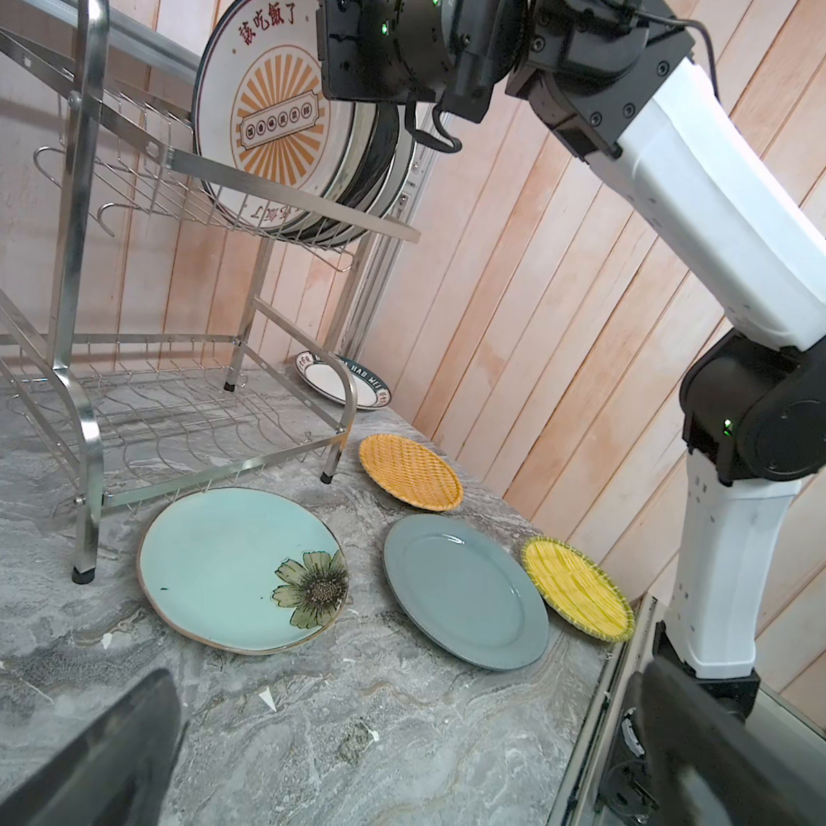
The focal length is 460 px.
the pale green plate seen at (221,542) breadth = 19.3 cm
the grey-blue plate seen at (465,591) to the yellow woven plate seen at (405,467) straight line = 22.9 cm
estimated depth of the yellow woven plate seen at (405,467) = 74.8 cm
